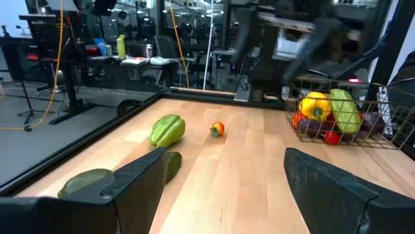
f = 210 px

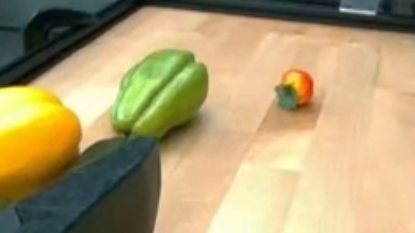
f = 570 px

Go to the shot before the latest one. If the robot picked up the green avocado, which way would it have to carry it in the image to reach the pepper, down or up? up
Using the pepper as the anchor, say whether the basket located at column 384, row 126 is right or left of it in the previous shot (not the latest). right
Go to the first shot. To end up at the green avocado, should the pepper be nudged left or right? left
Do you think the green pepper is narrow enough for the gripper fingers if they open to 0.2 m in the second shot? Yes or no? yes
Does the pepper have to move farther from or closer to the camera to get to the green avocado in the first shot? closer
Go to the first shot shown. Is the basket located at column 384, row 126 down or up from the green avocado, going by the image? up
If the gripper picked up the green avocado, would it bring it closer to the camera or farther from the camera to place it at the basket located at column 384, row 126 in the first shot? farther
